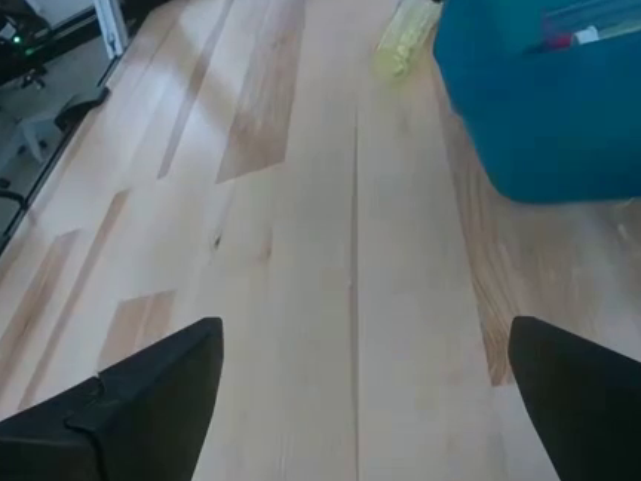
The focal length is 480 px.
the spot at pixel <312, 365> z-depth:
18.0 cm
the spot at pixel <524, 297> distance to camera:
16.2 cm
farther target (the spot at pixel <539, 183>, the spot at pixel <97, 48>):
the spot at pixel <97, 48>
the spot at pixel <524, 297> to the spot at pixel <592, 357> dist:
8.4 cm
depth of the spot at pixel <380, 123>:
25.8 cm
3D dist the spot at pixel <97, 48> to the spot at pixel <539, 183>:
59.8 cm
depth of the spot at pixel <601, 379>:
7.5 cm
